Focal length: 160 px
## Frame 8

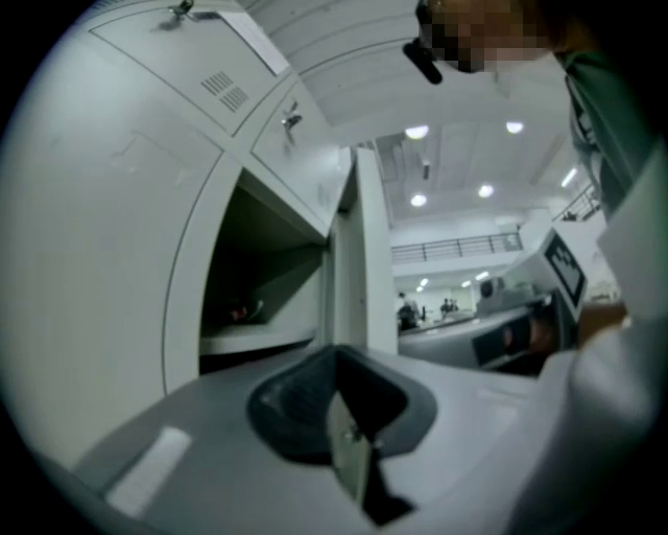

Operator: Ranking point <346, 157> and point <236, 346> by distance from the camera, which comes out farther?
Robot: point <346, 157>
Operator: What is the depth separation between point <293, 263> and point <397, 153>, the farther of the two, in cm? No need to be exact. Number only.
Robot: 328
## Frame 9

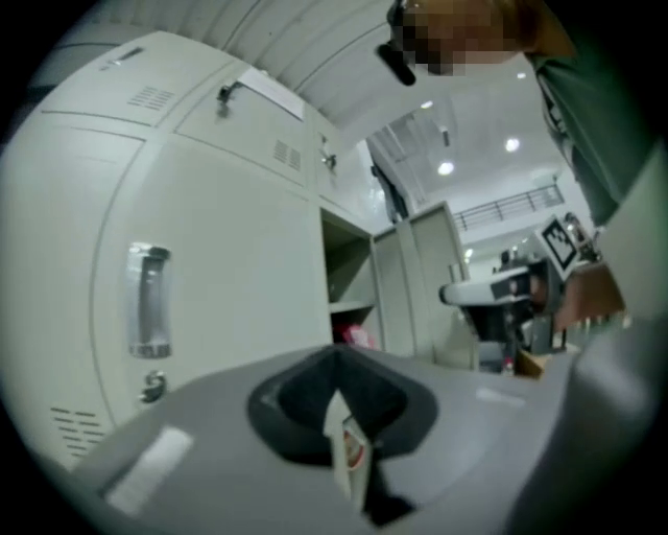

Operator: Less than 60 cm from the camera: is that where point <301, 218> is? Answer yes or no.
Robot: Yes
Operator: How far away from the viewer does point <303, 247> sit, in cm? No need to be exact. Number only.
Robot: 26
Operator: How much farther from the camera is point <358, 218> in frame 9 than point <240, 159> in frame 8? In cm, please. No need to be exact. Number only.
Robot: 29
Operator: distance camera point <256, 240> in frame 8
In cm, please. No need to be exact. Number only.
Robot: 40
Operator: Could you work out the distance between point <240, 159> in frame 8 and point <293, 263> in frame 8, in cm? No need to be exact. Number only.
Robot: 32
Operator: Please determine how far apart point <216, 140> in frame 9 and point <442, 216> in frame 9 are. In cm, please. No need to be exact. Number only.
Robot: 49
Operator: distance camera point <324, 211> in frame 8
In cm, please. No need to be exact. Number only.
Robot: 35
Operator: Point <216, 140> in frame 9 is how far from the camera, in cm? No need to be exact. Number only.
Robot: 17
